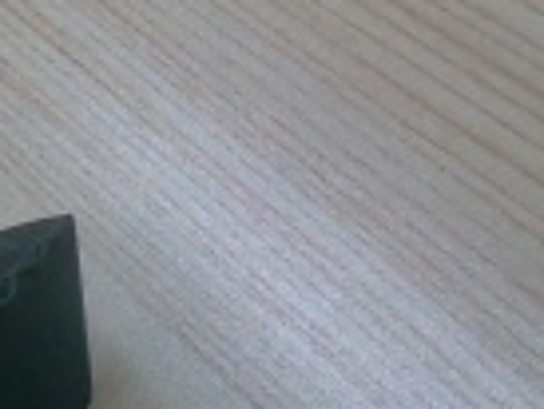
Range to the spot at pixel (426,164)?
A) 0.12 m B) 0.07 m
A
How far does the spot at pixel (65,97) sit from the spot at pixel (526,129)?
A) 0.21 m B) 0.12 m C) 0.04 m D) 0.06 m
D
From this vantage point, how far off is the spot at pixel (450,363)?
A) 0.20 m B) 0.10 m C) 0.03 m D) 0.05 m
B
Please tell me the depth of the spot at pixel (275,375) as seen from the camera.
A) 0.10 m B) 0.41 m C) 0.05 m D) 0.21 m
A
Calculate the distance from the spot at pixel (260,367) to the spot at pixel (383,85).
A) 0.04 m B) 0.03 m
A
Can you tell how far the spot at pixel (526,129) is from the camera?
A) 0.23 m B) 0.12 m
B
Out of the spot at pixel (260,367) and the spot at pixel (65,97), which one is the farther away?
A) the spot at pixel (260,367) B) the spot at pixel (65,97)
B
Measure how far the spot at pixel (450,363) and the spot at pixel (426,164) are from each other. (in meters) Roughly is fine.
0.03 m.
